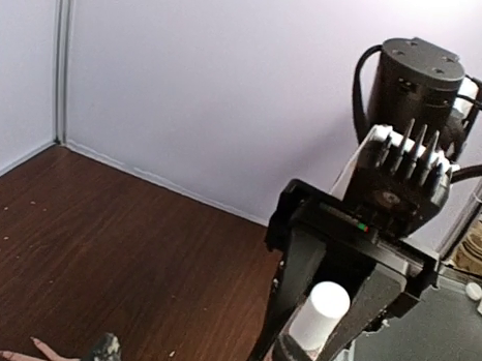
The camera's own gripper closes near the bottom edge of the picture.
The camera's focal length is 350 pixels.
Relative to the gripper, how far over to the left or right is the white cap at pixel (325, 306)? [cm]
Right by 4.7 cm
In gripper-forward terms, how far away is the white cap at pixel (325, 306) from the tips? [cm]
2.3 cm
